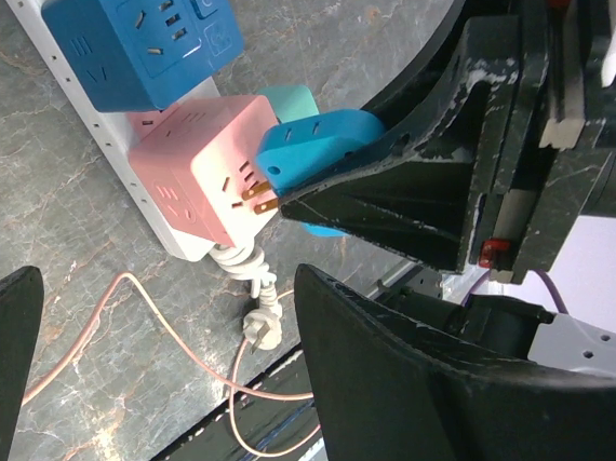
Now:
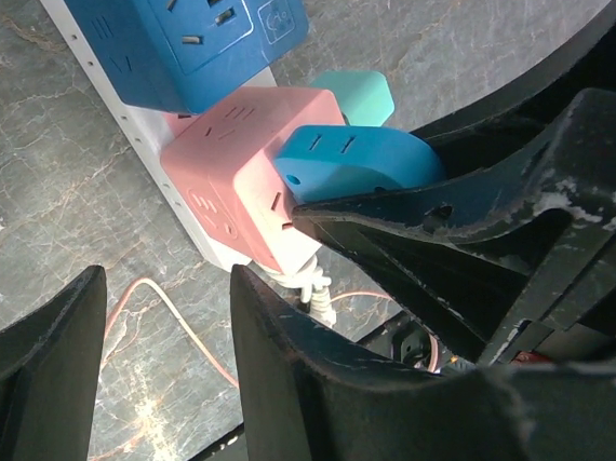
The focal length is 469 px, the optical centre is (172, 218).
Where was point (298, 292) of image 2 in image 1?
[248, 286]
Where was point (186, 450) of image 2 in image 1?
[157, 442]
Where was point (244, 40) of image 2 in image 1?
[195, 52]
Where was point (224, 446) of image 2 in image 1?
[192, 437]
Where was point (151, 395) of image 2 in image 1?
[124, 386]
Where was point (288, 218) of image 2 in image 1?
[238, 199]
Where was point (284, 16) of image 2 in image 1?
[224, 35]
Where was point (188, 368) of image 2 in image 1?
[156, 360]
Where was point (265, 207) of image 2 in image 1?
[217, 189]
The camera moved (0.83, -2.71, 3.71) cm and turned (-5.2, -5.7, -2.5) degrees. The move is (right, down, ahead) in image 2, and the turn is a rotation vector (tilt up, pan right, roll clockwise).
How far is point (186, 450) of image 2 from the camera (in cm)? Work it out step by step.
Same point in image 1: (157, 442)
Lens distortion: small
With the camera's turn undone = (157, 442) rotated by (5.2, 5.7, 2.5) degrees = (195, 392)
Parallax in y = 392 - 450 = -58 px
Pixels from centre = 392 - 218 = 174 px
Depth = (focal length * move down - pixels from centre * move ahead) / parallax = (469 * (-2.71) - 174 * 3.71) / (-58) = (-1270.99 - 645.54) / (-58) = -1916.53 / (-58) = 33.0 cm
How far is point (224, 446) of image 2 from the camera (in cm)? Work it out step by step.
Same point in image 1: (192, 437)
Lens distortion: small
With the camera's turn undone = (192, 437) rotated by (5.2, 5.7, 2.5) degrees = (229, 390)
Parallax in y = 390 - 446 = -56 px
Pixels from centre = 390 - 218 = 172 px
Depth = (focal length * move down - pixels from centre * move ahead) / parallax = (469 * (-2.71) - 172 * 3.71) / (-56) = (-1270.99 - 638.12) / (-56) = -1909.11 / (-56) = 34.1 cm
